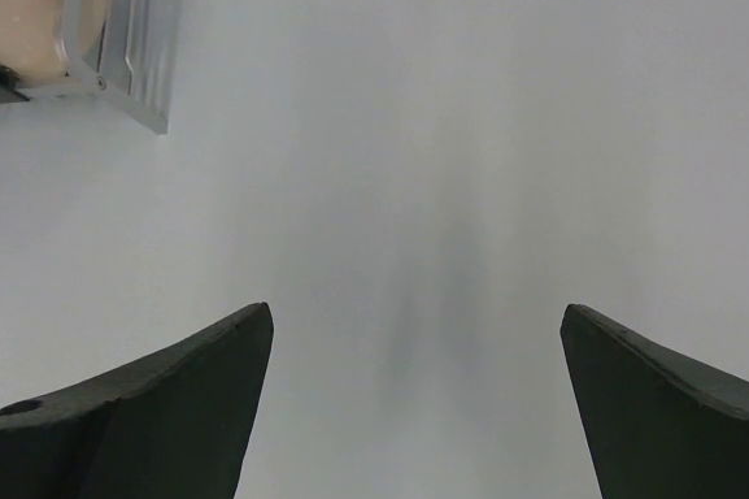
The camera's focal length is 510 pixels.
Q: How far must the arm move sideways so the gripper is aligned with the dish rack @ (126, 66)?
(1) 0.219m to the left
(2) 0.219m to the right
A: 1
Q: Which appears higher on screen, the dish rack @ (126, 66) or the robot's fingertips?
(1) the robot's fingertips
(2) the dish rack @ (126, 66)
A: 2
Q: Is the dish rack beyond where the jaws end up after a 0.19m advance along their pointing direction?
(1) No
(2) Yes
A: 2
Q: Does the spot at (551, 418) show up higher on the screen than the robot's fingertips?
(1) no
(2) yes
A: 1
